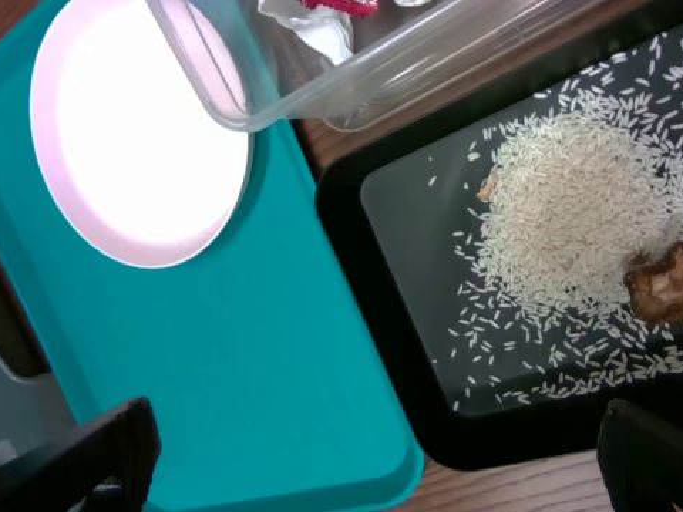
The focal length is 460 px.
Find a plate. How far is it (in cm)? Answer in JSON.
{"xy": [144, 164], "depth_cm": 33.0}
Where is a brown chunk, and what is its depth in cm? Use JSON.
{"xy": [679, 286], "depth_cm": 21.9}
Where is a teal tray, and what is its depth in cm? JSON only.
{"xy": [226, 334], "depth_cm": 34.4}
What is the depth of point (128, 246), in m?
0.339
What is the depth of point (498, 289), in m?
0.268
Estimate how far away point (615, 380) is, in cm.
25.7
